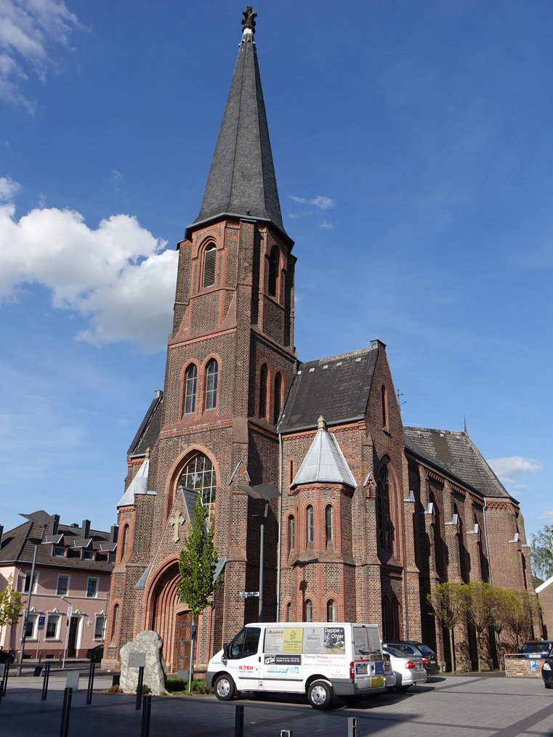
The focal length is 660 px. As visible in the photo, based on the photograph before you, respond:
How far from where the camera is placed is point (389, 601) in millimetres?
28610

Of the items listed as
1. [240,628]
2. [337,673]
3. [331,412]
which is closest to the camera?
[337,673]

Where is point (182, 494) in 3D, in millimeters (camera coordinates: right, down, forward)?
(-4050, 5398, 28533)

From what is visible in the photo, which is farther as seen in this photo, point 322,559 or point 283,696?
point 322,559

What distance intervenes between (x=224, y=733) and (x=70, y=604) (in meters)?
37.9

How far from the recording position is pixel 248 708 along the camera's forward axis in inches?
661

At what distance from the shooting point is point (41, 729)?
13299 mm

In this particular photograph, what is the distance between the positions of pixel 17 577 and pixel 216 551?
24.5m

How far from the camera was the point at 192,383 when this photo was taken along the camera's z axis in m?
32.6

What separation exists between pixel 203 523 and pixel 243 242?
15.4 metres

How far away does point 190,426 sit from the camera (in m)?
31.1

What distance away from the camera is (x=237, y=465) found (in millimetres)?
28260

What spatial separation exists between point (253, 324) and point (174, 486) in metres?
8.52

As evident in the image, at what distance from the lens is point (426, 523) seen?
3524 cm

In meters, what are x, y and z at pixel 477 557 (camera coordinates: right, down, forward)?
(12.87, 12.12, 42.19)

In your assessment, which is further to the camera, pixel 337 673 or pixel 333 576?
pixel 333 576

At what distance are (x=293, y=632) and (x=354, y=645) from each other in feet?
5.62

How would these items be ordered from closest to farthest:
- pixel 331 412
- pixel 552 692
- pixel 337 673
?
1. pixel 337 673
2. pixel 552 692
3. pixel 331 412

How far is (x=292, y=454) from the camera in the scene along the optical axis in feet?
102

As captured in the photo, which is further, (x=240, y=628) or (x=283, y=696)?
(x=240, y=628)

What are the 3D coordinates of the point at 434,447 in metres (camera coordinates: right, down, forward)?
(12.21, 6.10, 50.75)

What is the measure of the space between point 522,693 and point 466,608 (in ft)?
35.9

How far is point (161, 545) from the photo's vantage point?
28675 mm
